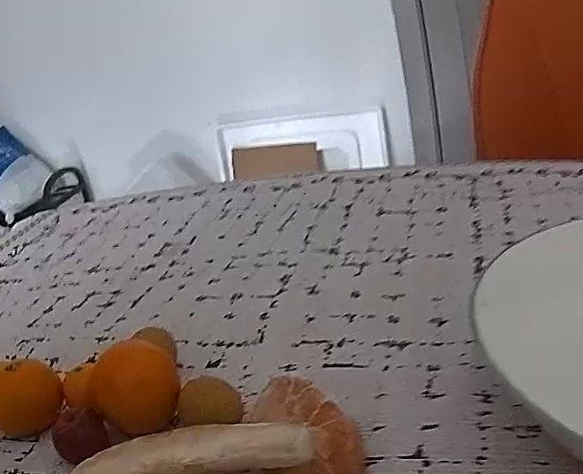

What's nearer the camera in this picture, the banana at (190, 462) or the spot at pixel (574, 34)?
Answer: The banana at (190, 462)
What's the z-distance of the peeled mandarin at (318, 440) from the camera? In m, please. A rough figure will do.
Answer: 0.22 meters
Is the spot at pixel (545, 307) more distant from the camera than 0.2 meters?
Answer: Yes
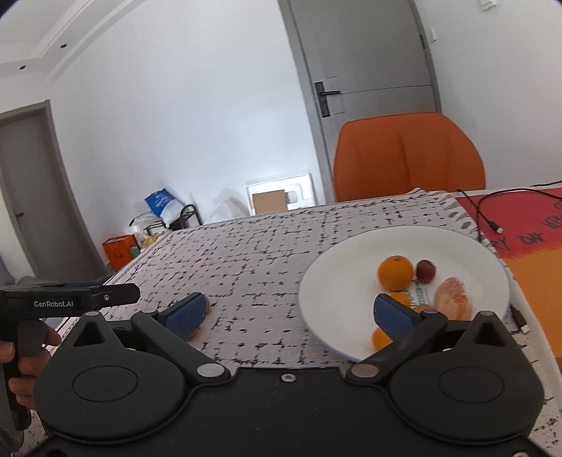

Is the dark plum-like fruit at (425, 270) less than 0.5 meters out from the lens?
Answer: Yes
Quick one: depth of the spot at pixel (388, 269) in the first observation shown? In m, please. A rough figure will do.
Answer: 0.37 meters
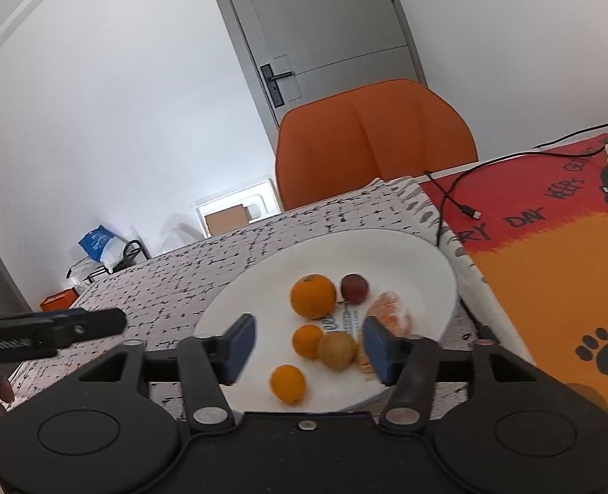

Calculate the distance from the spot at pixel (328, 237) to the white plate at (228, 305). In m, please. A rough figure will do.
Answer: 0.11 meters
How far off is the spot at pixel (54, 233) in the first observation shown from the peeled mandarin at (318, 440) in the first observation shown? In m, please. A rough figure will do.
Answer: 0.42 meters
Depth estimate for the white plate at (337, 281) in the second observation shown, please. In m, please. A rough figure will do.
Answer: 0.28 meters
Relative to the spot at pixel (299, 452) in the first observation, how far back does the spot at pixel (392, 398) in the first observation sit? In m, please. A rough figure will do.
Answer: 0.06 meters
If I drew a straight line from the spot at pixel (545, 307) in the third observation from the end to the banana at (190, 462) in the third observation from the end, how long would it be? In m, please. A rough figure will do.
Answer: 0.17 meters
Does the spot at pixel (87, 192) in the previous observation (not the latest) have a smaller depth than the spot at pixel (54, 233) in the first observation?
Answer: No
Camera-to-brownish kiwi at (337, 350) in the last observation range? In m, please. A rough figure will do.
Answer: 0.20 meters
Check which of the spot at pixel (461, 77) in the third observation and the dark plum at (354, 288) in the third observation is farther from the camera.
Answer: The spot at pixel (461, 77) in the third observation
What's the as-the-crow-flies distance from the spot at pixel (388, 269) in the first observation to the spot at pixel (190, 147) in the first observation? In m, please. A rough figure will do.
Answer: 1.61 meters
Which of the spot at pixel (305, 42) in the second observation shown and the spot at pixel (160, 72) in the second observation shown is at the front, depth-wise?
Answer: The spot at pixel (305, 42) in the second observation shown
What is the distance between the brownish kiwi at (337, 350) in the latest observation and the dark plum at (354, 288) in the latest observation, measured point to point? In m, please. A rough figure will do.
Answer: 0.07 meters
